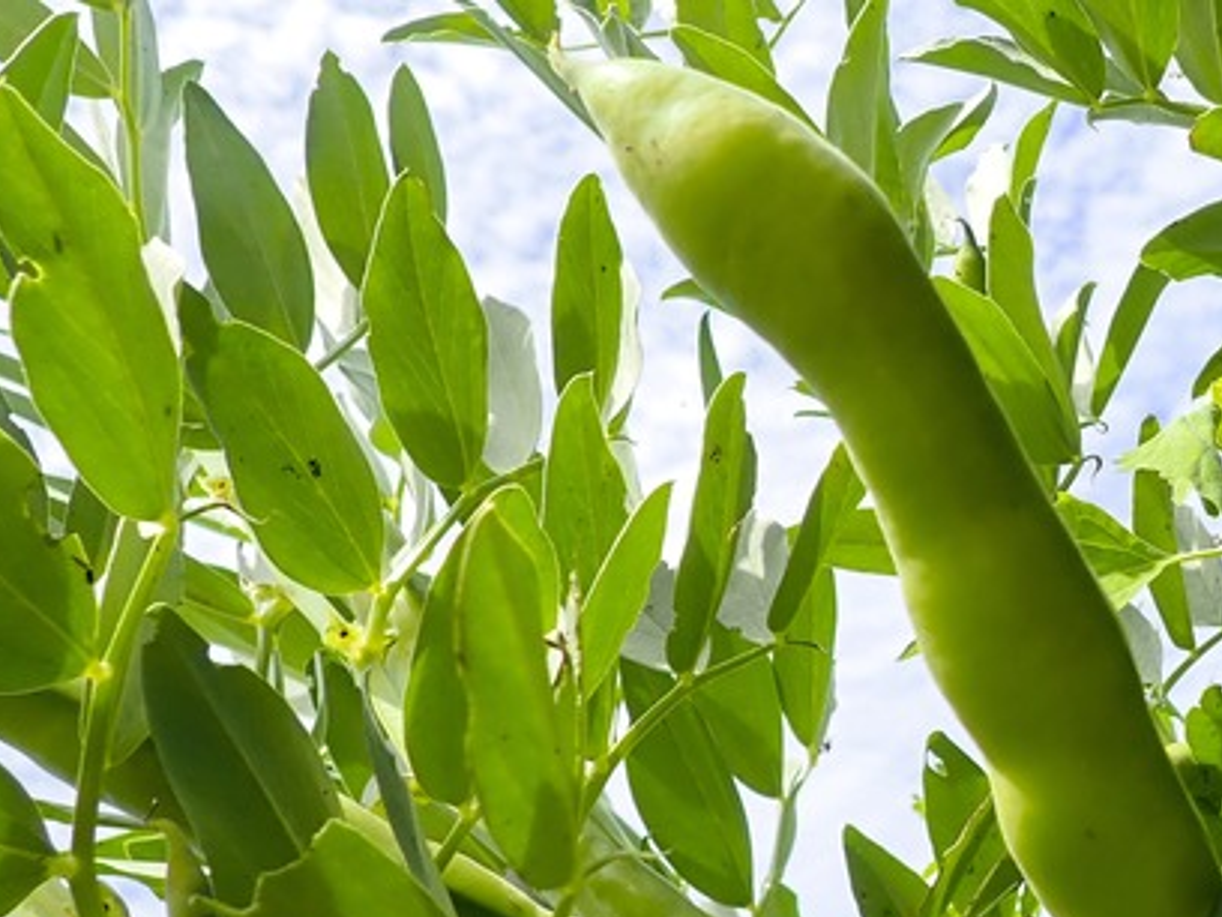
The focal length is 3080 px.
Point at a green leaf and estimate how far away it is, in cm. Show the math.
Pixel: (85, 310)
Edges: (10, 88), (154, 519)
Span in the image = sqrt((154 - 10)**2 + (519 - 88)**2) = 454 px
Real span ~ 6.3 cm
Distance from the camera = focal length * real span / span in the image = 3080 * 6.3 / 454 = 42.7 cm
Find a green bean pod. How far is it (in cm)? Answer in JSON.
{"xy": [938, 501], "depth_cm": 43.3}
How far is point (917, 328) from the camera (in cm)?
43.5
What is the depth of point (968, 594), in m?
0.434
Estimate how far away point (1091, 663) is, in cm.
43.6
